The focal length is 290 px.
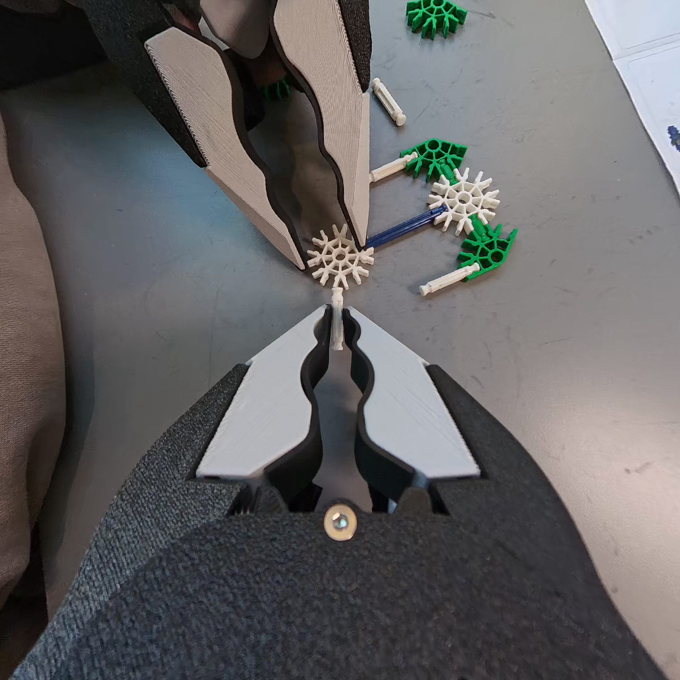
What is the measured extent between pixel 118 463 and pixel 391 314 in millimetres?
177

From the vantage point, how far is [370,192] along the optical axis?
0.172 metres

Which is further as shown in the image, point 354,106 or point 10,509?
point 10,509

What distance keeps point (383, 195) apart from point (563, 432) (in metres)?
0.161

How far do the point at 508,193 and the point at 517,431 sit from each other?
13.2cm

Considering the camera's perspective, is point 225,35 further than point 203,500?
Yes

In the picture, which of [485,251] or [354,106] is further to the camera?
[485,251]

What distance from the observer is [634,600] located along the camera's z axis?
0.428 ft

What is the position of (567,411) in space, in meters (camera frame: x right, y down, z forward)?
(0.116, 0.036, 0.145)

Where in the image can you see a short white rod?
[337,323]

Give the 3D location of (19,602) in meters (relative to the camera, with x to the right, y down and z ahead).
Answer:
(-0.179, 0.147, 0.159)

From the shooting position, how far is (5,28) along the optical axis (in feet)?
0.621

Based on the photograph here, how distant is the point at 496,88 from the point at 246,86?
0.147m

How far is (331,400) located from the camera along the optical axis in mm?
157

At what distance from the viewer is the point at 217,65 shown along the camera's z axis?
10.7cm

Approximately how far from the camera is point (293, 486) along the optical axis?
7.1cm

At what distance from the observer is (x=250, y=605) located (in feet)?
0.139

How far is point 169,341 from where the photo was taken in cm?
17.0
